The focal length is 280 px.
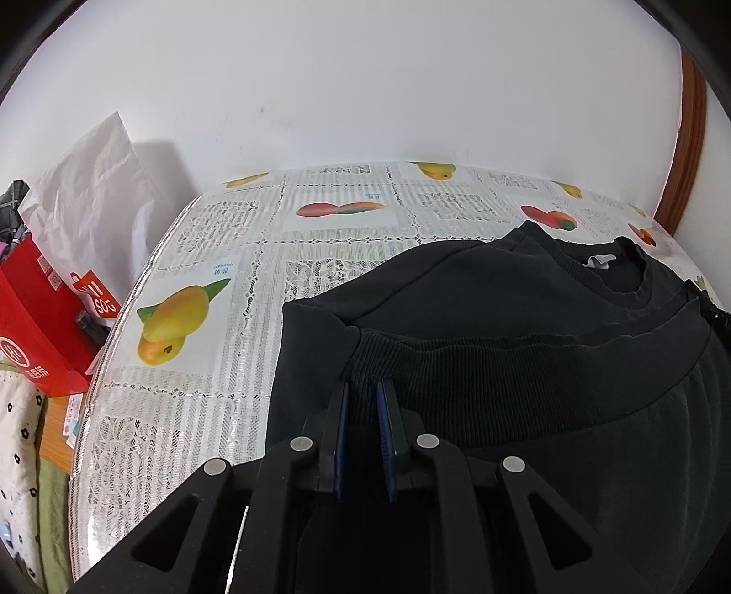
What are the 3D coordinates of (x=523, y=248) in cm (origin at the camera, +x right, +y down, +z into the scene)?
(12.3, -5.1, 18.4)

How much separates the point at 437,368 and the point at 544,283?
0.111 m

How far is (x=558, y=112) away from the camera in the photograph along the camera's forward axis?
26.1 centimetres

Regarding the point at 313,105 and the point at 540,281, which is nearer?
the point at 540,281

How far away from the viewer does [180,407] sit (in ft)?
0.403

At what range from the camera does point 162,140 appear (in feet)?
0.855

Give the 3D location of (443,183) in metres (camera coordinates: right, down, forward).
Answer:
(0.094, -0.153, 0.291)

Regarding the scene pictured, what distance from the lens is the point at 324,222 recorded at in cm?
23.0

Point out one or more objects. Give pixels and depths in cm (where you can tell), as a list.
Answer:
- white paper bag [92, 196]
- fruit-print lace tablecloth [320, 247]
- black sweatshirt [479, 297]: 15.4 cm
- red box [37, 320]

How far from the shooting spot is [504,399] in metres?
0.113

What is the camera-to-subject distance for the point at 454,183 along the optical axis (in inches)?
11.52

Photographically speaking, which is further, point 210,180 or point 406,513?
point 210,180

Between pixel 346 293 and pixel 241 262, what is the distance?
97 millimetres

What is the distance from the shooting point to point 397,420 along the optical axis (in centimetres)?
8.6

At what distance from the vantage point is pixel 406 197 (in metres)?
0.261

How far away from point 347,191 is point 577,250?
0.234 metres

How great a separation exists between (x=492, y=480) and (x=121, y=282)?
42.4cm

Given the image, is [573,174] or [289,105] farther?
[573,174]
